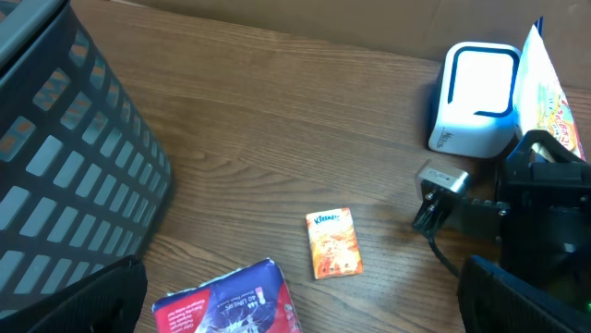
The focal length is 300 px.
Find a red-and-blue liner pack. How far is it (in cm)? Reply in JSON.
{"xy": [241, 304], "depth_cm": 29.2}
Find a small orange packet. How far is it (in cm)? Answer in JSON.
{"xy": [331, 231], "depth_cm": 34.3}
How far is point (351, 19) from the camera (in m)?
0.466
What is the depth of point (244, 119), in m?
0.451
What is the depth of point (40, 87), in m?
0.176
